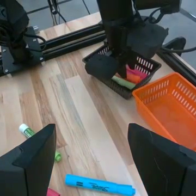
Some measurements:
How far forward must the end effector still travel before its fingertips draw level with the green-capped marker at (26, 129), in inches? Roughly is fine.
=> 10 in.
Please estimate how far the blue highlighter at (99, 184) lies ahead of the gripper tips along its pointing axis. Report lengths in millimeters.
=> 136 mm.
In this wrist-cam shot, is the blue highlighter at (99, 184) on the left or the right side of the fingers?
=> Right.
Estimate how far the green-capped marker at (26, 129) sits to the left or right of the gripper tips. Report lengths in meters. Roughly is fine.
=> 0.12 m left.
